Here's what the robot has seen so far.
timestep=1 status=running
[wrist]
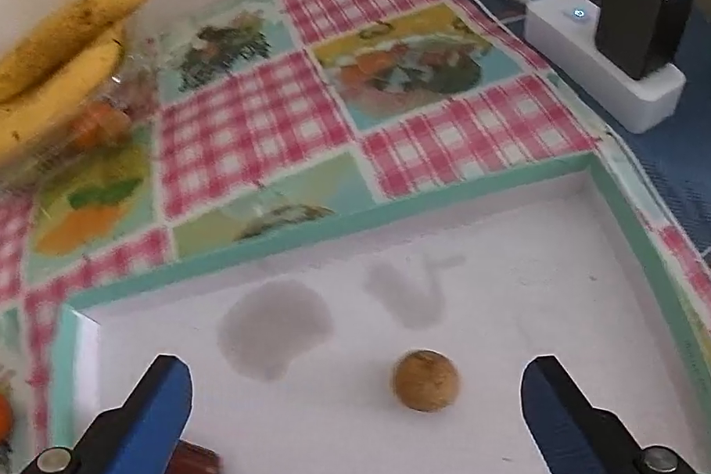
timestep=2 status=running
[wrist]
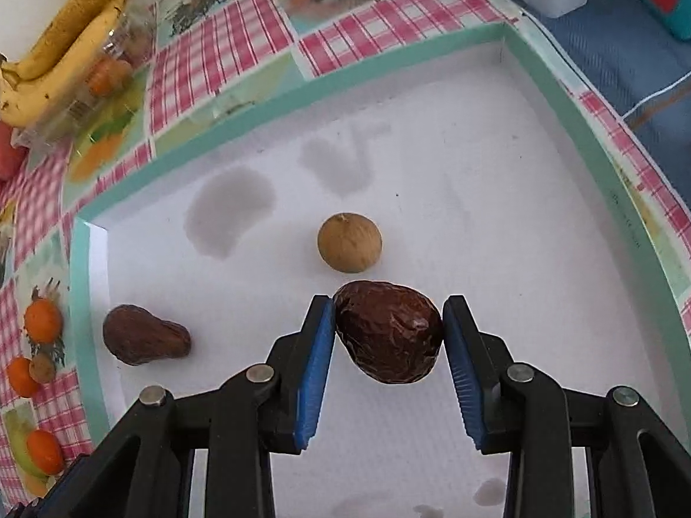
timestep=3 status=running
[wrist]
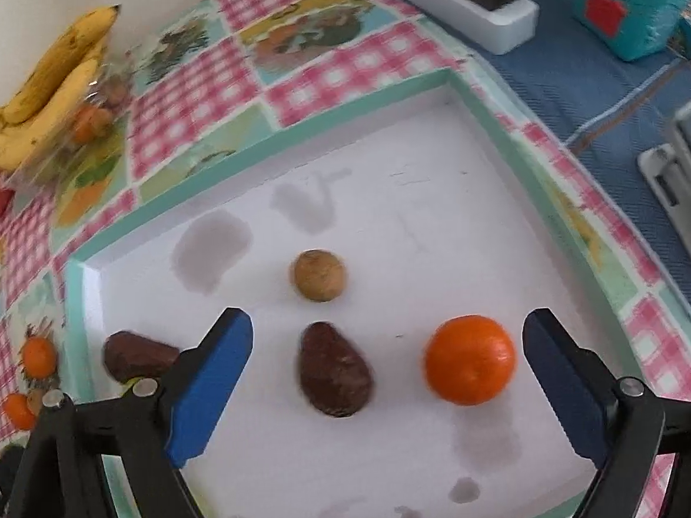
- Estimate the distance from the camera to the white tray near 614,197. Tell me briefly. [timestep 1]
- Its depth is about 202 millimeters.
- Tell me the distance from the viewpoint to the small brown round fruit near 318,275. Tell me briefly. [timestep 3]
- The depth is 159 millimeters.
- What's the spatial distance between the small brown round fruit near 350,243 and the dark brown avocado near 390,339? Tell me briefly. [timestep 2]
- Around 47 millimeters.
